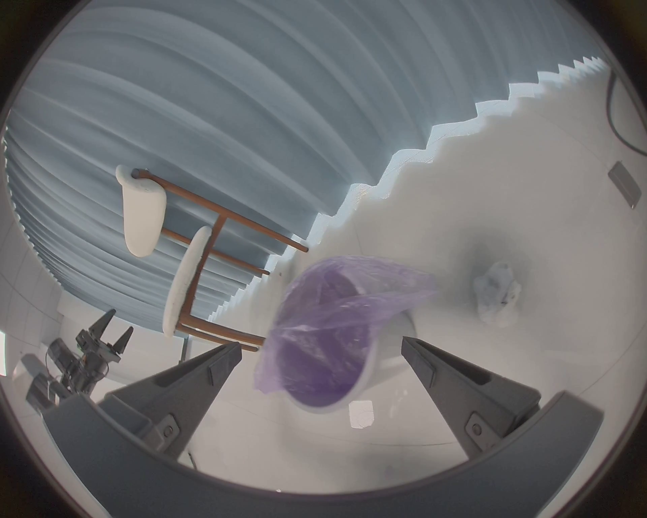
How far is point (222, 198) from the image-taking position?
57.2cm

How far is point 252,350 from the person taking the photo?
0.790m

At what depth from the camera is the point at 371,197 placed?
0.642 m

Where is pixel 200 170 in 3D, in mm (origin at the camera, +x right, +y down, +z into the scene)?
(-409, -304, 472)

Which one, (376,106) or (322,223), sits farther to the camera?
(322,223)

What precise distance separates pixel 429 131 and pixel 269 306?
1.040m

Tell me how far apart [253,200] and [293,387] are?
0.603 m

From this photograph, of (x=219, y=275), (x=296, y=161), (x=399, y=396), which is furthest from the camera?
(x=219, y=275)

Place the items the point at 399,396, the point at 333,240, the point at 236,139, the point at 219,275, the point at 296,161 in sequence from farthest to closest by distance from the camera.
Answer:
the point at 219,275 → the point at 333,240 → the point at 296,161 → the point at 236,139 → the point at 399,396

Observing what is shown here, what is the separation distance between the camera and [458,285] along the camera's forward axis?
1.071 feet

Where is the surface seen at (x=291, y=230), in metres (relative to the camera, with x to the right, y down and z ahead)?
(-0.132, -0.128, 0.741)

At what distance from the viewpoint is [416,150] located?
52.8 centimetres

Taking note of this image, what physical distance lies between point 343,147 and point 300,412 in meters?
0.870

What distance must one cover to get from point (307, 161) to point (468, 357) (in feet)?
2.277

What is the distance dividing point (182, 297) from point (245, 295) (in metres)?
0.846

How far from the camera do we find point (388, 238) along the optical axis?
0.517 m

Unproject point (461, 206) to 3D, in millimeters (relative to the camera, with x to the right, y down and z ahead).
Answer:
(369, -143, 376)

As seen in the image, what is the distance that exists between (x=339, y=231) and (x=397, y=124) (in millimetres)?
445

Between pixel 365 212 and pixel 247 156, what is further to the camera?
pixel 365 212

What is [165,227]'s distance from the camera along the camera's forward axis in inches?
24.35

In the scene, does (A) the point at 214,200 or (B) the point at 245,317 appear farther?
(B) the point at 245,317

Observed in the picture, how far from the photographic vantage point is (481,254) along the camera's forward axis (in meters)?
0.308

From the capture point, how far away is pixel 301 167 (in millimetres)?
542
